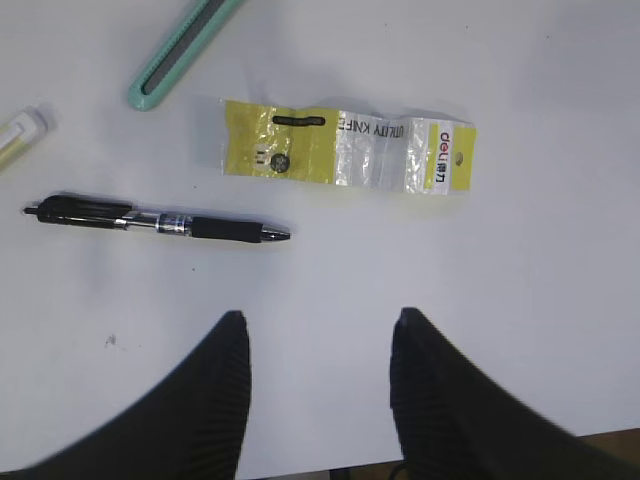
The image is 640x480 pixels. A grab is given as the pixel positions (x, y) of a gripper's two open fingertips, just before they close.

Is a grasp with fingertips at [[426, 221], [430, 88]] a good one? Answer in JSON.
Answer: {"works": true}

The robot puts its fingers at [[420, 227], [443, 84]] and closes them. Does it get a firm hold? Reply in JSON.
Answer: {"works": true}

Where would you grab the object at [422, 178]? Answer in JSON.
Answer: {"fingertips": [[421, 223], [431, 87]]}

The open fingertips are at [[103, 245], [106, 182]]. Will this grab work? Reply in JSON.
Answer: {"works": true}

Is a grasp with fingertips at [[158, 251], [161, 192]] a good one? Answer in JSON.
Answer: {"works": true}

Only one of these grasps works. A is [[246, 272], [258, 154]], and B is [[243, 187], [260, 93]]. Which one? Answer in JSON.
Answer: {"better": "B", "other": "finger_hits_object"}

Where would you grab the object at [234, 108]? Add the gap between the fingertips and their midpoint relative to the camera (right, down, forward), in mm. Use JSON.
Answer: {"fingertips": [[209, 136], [282, 143]], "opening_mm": 39, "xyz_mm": [-41, -44, 265]}

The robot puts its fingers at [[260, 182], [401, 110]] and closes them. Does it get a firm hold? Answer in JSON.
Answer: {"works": false, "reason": "slips"}

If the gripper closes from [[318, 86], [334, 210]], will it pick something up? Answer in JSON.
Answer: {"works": true}

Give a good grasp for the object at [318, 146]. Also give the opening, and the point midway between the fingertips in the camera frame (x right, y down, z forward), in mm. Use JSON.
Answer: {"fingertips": [[310, 200], [354, 96]], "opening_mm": 60, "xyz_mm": [5, -39, 266]}

